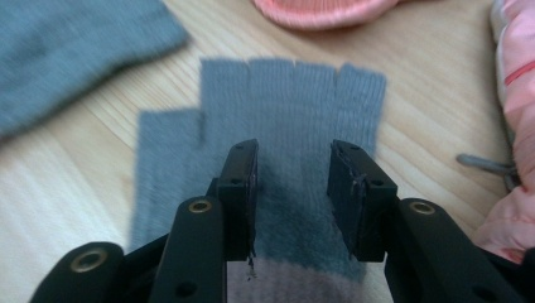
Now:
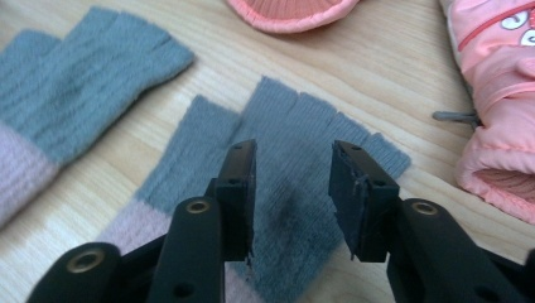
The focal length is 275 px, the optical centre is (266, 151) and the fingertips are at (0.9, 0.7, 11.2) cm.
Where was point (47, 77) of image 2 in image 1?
[12, 29]
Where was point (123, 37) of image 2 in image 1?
[113, 1]
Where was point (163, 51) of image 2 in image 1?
[153, 24]
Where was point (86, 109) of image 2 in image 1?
[47, 75]
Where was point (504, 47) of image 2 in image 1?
out of view
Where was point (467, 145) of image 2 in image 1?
[497, 206]
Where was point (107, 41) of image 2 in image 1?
[94, 2]
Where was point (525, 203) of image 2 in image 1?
out of view
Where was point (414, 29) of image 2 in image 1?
[453, 51]
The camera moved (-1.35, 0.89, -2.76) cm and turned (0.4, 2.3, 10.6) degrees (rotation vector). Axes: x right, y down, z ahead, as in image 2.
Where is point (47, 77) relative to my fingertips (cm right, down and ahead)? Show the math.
Match in image 1: (12, 29)
Lens distortion: small
Corrected for the turn = (12, 29) rotated by (-0.4, -2.3, -10.6) degrees = (-28, 78)
Shift in x = -28 - 47 = -75 px
Pixels from centre = -28 - 266 = -294 px
Depth = (focal length * move right - pixels from centre * move ahead) / shift = (275 * (-1.35) - (-294) * (-2.76)) / (-75) = (-371.25 - 811.44) / (-75) = -1182.69 / (-75) = 15.8 cm
Right of the camera: about -12.8 cm
Down from the camera: about -4.2 cm
Offset = (right, down, depth) - fingertips = (-12.8, -4.2, 15.8) - (0.9, 0.7, 11.2) = (-13.7, -4.9, 4.6) cm
Between the fingers? no
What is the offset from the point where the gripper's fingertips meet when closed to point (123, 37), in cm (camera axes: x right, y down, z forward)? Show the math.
Match in image 1: (113, 1)
Lens distortion: small
Corrected for the turn = (113, 1) rotated by (-0.4, -2.3, -10.6) degrees = (73, 32)
Shift in x = 73 - 123 = -50 px
Pixels from centre = 73 - 266 = -193 px
Depth = (focal length * move right - pixels from centre * move ahead) / shift = (275 * (-1.35) - (-193) * (-2.76)) / (-50) = (-371.25 - 532.68) / (-50) = -903.93 / (-50) = 18.1 cm
Right of the camera: about -9.6 cm
Down from the camera: about -7.6 cm
Offset = (right, down, depth) - fingertips = (-9.6, -7.6, 18.1) - (0.9, 0.7, 11.2) = (-10.5, -8.3, 6.9) cm
Between the fingers? no
